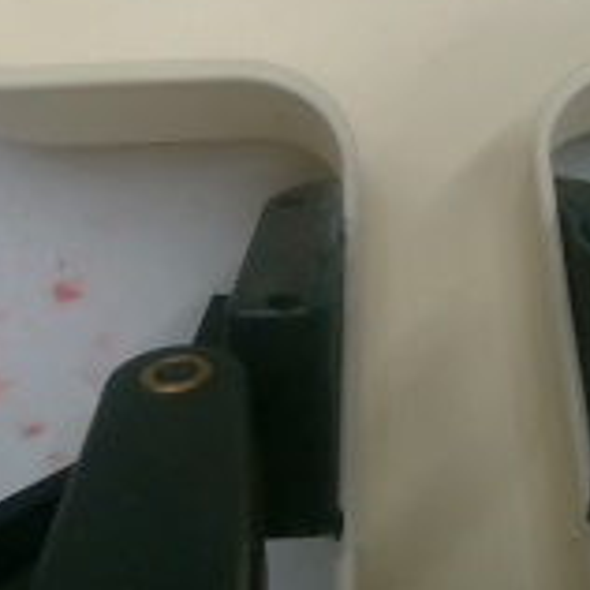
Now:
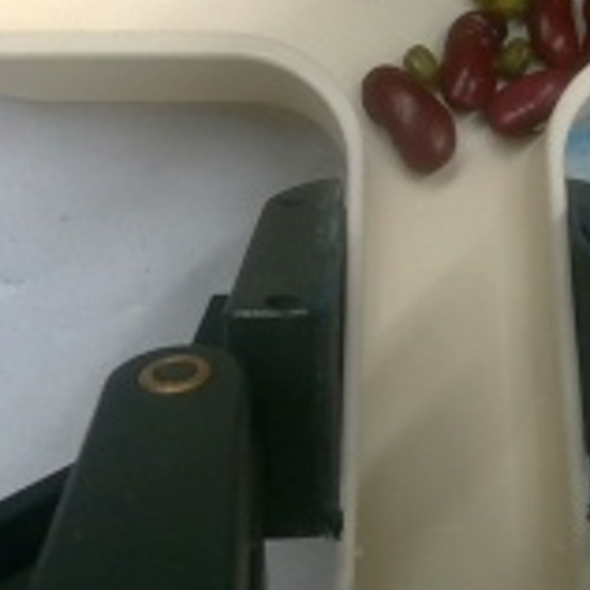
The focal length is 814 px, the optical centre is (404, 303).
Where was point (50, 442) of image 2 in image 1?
[198, 273]
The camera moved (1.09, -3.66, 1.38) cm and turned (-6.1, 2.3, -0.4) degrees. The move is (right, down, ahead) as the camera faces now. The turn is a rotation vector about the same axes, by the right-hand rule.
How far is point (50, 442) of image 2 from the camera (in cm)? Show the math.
In image 1: (198, 273)
Lens distortion: small
With the camera's turn undone = (198, 273) rotated by (6.1, -2.3, 0.4) degrees = (161, 183)
Disparity in y = 183 - 442 = -259 px
Pixels from centre = 183 - 303 = -120 px
Depth = (focal length × move down - pixels from centre × move ahead) / disparity = (814 × (-3.66) - (-120) × 1.38) / (-259) = (-2979.24 - (-165.6)) / (-259) = -2813.64 / (-259) = 10.9 cm
